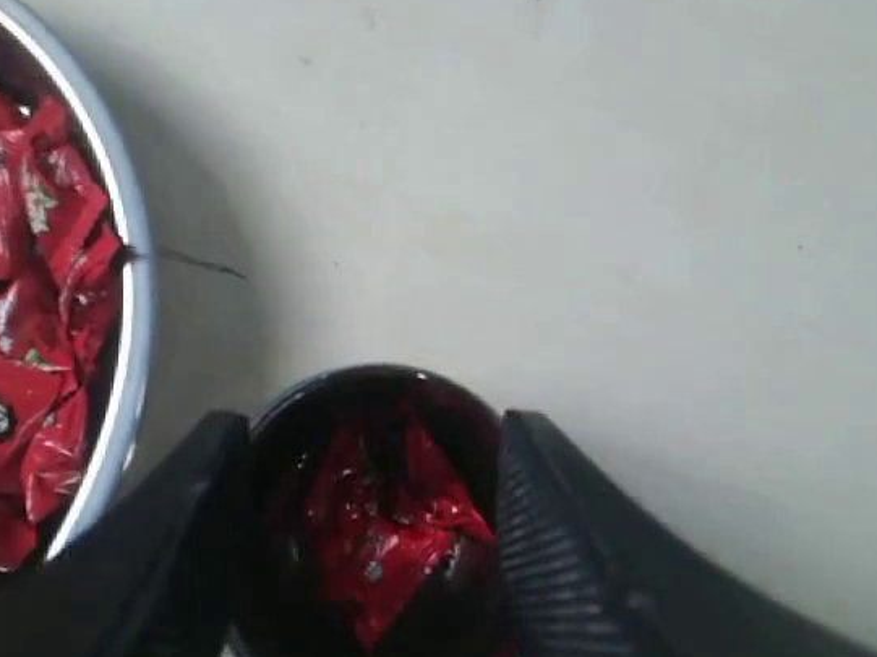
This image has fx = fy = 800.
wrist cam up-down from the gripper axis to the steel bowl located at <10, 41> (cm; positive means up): 4.9
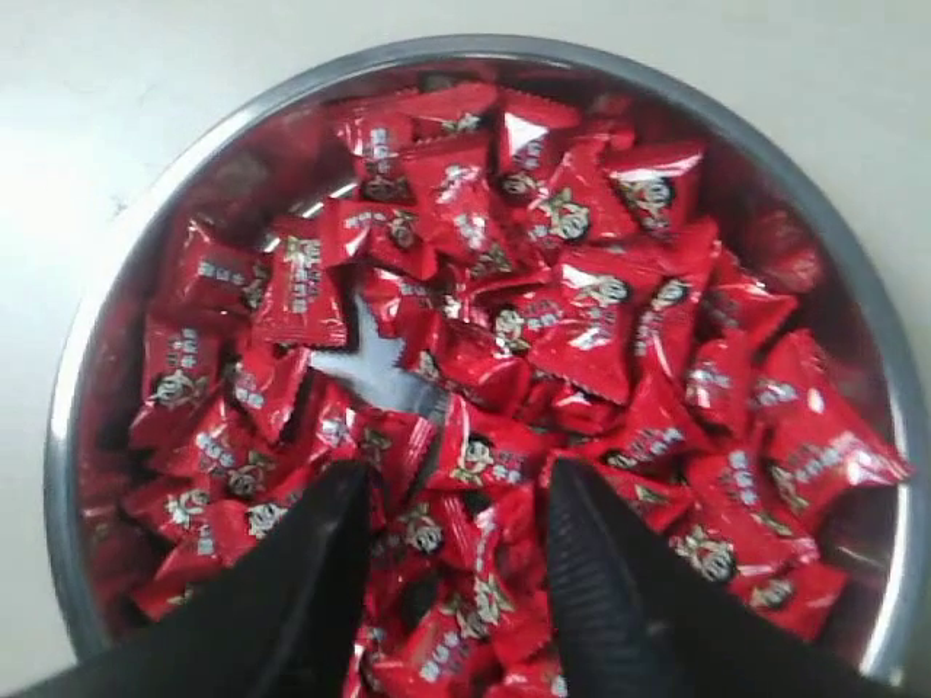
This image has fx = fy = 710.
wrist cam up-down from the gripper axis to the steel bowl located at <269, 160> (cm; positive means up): 3.9
